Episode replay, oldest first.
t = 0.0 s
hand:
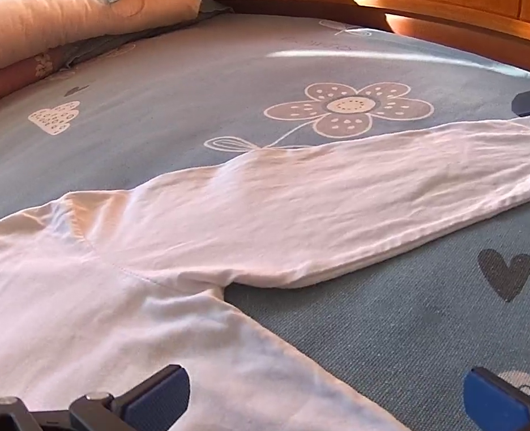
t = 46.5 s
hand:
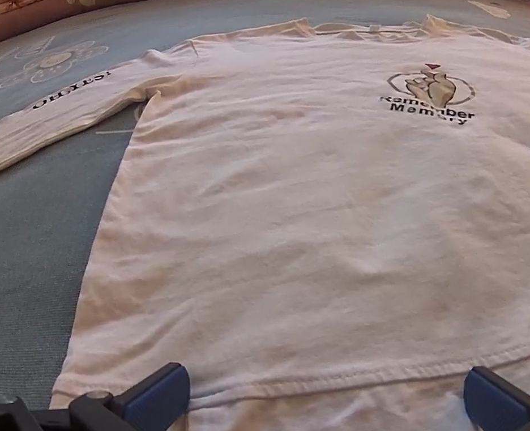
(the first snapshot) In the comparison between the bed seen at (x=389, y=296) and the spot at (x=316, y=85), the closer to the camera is the bed seen at (x=389, y=296).
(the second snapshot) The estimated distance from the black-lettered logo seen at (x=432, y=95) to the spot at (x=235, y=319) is 257 mm.
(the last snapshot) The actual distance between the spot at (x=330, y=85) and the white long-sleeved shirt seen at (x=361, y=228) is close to 182 mm.
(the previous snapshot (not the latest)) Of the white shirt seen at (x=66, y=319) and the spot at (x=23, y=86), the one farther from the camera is the spot at (x=23, y=86).
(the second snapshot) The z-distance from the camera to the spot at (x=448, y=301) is 163 mm.
